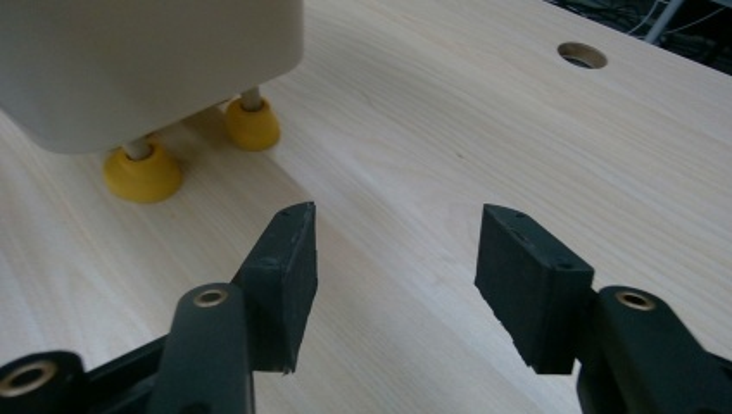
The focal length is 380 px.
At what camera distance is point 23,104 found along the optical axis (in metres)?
0.136

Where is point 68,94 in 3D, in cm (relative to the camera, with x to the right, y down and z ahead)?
(-11.0, -4.2, 13.8)

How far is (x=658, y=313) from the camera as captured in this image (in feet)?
0.207

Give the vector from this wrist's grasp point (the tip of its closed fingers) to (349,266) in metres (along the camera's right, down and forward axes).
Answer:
(-0.018, 0.028, 0.103)

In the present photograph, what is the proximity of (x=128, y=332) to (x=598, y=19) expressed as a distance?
88.99 inches

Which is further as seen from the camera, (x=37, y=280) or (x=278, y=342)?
(x=37, y=280)

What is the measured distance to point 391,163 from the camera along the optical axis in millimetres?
267

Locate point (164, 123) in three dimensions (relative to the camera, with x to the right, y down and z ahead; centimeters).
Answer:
(-9.2, -3.8, 17.2)

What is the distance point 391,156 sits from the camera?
10.68 inches

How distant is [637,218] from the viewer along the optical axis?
252 millimetres

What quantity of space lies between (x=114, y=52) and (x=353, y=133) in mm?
167

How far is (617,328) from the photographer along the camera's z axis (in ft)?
0.197

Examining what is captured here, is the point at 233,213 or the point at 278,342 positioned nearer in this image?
the point at 278,342

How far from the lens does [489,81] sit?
33.8 centimetres

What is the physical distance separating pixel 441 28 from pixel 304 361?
13.90 inches

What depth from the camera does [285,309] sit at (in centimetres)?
7.3

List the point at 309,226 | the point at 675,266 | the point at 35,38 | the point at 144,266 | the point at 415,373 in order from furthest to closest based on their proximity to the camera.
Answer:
the point at 675,266 → the point at 144,266 → the point at 415,373 → the point at 35,38 → the point at 309,226

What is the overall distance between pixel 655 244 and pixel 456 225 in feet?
0.426

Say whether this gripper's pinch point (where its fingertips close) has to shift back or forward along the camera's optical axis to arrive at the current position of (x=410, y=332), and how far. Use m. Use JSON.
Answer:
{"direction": "forward", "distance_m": 0.082}

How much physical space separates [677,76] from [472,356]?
14.61 inches

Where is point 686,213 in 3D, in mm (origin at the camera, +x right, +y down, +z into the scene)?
(222, 5, 258)

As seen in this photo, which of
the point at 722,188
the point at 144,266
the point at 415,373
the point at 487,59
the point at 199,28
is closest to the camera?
the point at 199,28

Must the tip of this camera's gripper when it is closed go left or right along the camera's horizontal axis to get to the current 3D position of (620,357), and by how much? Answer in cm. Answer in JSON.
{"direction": "right", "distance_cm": 3.0}

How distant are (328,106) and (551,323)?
259mm

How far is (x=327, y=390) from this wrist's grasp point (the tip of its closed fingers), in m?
0.104

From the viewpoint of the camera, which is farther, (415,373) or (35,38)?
(415,373)

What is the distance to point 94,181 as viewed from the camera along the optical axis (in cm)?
23.8
